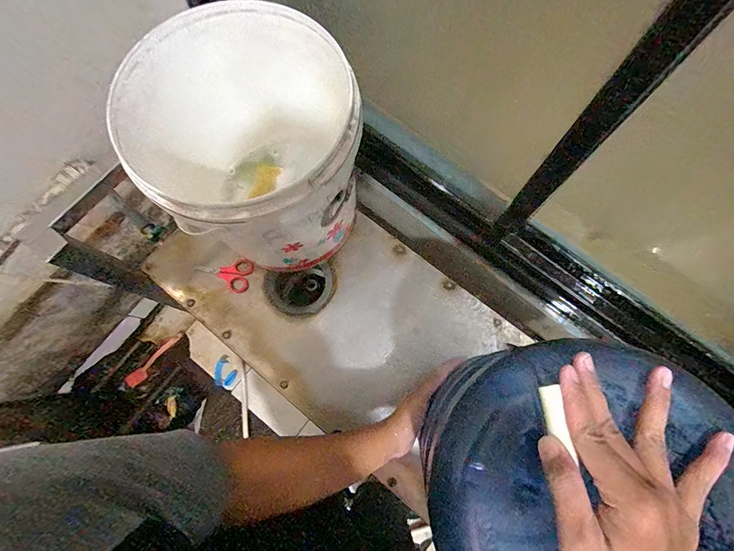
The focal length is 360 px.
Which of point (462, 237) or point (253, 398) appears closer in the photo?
point (462, 237)

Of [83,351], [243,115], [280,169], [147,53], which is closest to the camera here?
[147,53]

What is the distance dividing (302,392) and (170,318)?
3.331 feet

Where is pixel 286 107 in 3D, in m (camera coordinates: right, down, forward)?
(-0.140, -0.296, 0.656)

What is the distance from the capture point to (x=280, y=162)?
0.736 m

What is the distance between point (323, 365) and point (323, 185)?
13.84 inches

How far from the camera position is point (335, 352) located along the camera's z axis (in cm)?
67.9

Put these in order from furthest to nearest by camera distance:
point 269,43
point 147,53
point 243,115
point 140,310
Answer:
point 140,310
point 243,115
point 269,43
point 147,53

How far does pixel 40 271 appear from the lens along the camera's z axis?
0.916 meters

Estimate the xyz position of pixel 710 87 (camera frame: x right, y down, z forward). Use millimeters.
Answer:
(638, -348, 666)

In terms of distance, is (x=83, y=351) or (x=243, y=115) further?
(x=83, y=351)

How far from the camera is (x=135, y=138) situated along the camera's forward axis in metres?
0.553

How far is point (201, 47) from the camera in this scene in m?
0.541

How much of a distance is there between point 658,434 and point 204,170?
0.737 metres

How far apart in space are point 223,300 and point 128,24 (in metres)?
0.629

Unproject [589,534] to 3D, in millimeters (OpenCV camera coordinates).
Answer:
(133, 155, 210)

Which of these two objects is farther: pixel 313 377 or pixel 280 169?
pixel 280 169

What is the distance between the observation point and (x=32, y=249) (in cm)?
87.1

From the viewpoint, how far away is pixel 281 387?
668mm

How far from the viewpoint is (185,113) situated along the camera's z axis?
59.5 centimetres

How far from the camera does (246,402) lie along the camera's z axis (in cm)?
133.9

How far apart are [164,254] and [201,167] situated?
0.633 ft

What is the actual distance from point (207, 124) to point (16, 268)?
63.7cm
